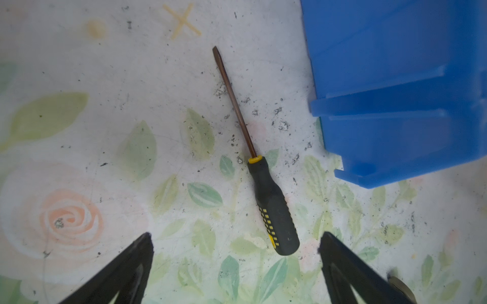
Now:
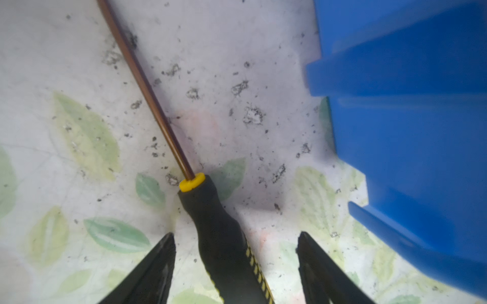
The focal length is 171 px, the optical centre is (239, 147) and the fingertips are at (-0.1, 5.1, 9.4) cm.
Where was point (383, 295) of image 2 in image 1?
[356, 246]
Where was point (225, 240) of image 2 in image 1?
[274, 191]
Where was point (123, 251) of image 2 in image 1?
[206, 206]
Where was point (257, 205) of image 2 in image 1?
[283, 178]
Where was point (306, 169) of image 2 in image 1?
[309, 157]
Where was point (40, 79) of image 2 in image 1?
[182, 101]
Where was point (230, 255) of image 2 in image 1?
[279, 198]
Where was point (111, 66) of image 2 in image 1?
[217, 96]
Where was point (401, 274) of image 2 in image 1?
[365, 230]
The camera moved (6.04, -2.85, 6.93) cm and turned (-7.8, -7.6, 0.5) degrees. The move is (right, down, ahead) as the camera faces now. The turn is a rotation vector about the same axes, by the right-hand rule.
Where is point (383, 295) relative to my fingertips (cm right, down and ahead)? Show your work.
Same point in image 1: (356, 246)
Lens distortion: small
Without the rotation = (356, 246) rotated by (7.8, 7.6, -0.5) degrees = (384, 224)
Disparity in y = 224 - 295 = -71 px
Pixels from centre = 224 - 147 = 77 px
Depth = (focal length * move down - pixels from centre * move ahead) / disparity = (171 * (-2.85) - 77 * 6.93) / (-71) = (-487.35 - 533.61) / (-71) = -1020.96 / (-71) = 14.4 cm
Right of the camera ~ 12.2 cm
Down from the camera ~ 11.7 cm
From the fingertips = (right, down, depth) - fingertips = (12.2, 11.7, 14.4) - (-0.1, 5.1, 9.4) = (12.3, 6.6, 5.0) cm
Is that point where the fingertips would close? no
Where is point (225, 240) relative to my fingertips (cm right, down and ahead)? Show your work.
Same point in image 1: (274, 191)
Lens distortion: small
Without the rotation = (274, 191) rotated by (7.8, 7.6, -0.5) degrees = (298, 168)
Disparity in x = 298 - 225 = 73 px
Pixels from centre = 298 - 239 = 59 px
Depth = (focal length * move right - pixels from centre * move ahead) / disparity = (171 * 6.04 - 59 * 6.93) / 73 = (1032.84 - 408.87) / 73 = 623.97 / 73 = 8.5 cm
Right of the camera ~ -0.7 cm
Down from the camera ~ 4.3 cm
From the fingertips = (right, down, depth) - fingertips = (-0.7, 4.3, 8.5) - (-0.1, 5.1, 9.4) = (-0.6, -0.8, -0.9) cm
Is that point where the fingertips would close? maybe
